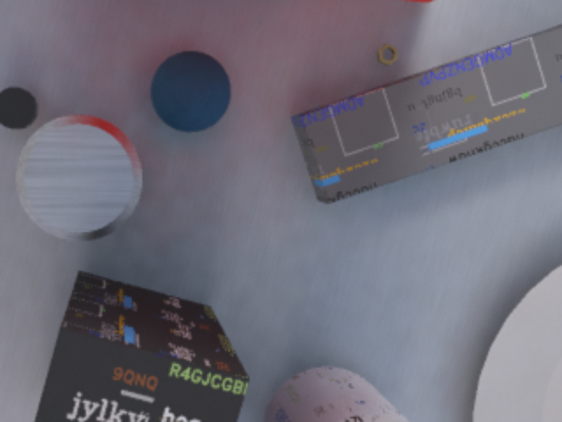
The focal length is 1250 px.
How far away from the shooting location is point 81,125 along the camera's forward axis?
0.52 metres

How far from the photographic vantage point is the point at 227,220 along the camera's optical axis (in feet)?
2.16

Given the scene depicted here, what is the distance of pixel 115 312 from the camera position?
0.53 meters

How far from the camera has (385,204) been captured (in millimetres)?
670

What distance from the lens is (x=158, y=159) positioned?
653 millimetres

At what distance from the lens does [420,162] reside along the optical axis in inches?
24.96

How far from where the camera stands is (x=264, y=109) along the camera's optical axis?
65.9 centimetres

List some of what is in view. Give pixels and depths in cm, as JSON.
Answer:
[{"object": "can", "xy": [79, 178], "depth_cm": 51.6}, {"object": "ball", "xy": [190, 92], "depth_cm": 61.3}, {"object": "cap", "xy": [14, 108], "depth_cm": 62.1}]

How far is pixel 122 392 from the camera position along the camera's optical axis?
453 mm

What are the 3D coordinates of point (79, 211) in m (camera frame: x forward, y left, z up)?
(0.517, 0.084, 0.000)
